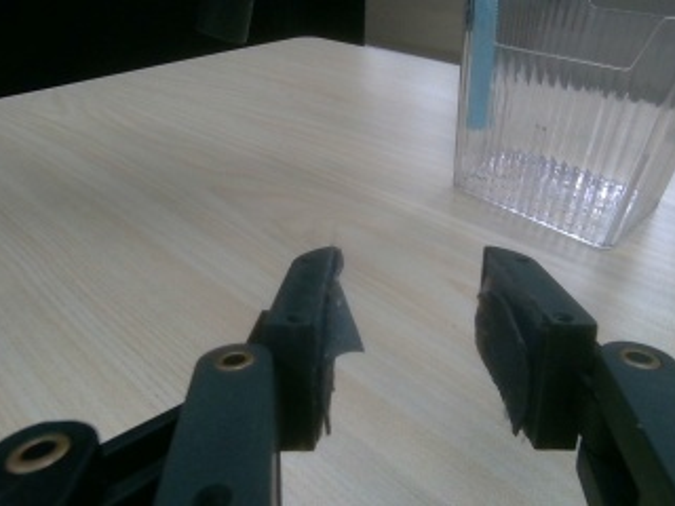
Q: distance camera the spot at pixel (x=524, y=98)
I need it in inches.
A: 8.4
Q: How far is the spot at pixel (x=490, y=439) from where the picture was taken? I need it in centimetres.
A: 14.2
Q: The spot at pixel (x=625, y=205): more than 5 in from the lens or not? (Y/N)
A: Y
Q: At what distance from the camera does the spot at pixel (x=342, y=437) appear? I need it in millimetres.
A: 146
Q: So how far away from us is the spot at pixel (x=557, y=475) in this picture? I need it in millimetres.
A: 132
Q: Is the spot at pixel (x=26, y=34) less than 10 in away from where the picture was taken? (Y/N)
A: N
